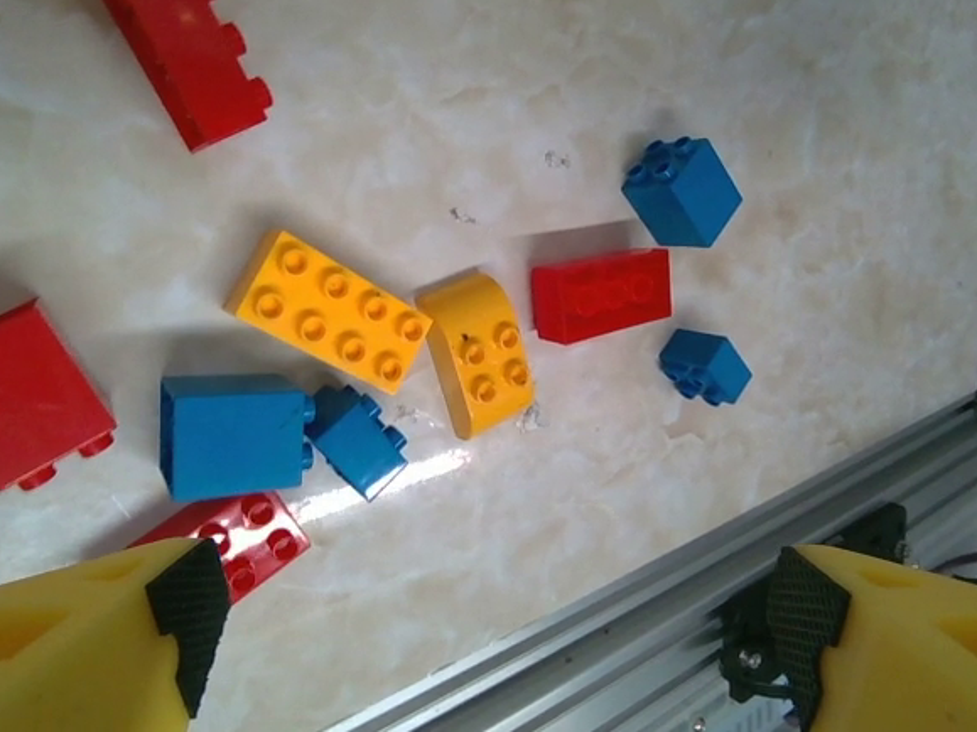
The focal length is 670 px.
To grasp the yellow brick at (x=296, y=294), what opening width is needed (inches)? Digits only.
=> 1.2
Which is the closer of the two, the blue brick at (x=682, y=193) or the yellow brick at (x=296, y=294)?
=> yellow brick
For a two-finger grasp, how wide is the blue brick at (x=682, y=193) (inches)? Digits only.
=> 1.7
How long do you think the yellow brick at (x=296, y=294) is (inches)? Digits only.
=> 2.6
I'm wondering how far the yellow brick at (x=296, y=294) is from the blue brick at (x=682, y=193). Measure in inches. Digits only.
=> 6.7
